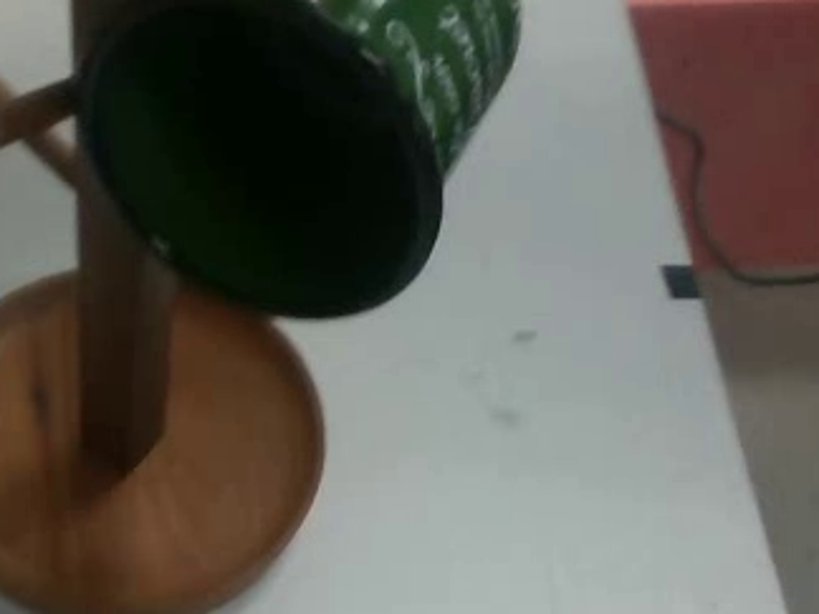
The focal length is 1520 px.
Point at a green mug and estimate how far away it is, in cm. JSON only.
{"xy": [279, 114], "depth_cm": 41.7}
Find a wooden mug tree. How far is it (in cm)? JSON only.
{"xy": [122, 456], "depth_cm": 55.6}
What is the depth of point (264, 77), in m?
0.41
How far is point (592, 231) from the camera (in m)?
0.66
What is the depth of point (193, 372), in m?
0.59
